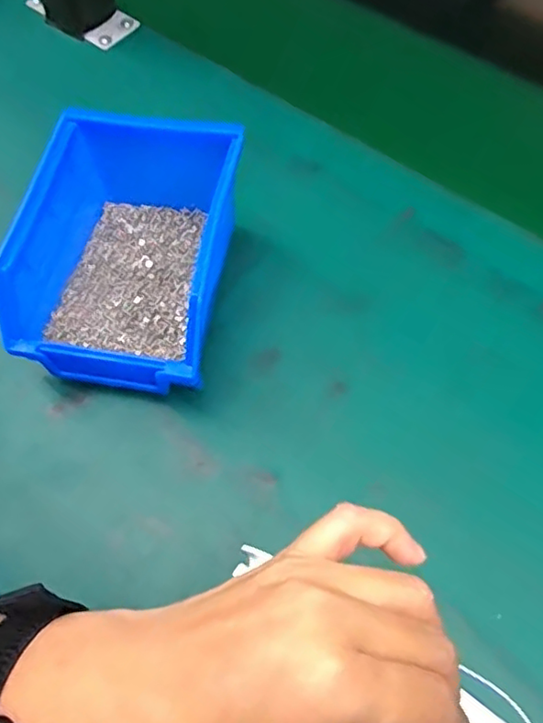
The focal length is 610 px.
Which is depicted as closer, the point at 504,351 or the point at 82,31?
the point at 504,351

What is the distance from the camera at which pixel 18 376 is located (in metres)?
0.356

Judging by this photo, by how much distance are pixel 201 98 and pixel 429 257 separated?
21.4 cm

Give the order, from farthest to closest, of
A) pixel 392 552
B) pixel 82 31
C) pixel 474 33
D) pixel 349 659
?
pixel 474 33
pixel 82 31
pixel 392 552
pixel 349 659

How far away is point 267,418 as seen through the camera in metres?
0.339

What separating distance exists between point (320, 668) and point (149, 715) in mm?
54

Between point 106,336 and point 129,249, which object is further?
point 129,249

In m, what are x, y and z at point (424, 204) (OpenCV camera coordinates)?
(0.099, -0.101, 0.404)

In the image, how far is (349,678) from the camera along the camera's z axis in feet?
0.542

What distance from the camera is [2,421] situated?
34.2cm

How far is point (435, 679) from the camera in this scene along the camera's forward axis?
0.179 m

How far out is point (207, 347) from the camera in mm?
356

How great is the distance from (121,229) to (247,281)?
87mm

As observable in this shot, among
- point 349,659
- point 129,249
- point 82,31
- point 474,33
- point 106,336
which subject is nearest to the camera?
point 349,659

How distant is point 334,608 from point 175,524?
0.154m

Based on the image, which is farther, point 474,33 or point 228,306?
point 474,33

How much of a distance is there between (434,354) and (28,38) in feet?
1.332

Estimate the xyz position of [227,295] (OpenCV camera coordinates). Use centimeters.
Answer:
(-2.7, -4.0, 37.5)

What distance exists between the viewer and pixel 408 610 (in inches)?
7.72

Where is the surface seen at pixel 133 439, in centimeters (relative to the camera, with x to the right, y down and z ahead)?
(-7.6, 4.3, 33.5)

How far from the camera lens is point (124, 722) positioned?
0.585 feet

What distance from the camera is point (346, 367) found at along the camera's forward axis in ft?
1.168

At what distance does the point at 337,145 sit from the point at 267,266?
0.107m
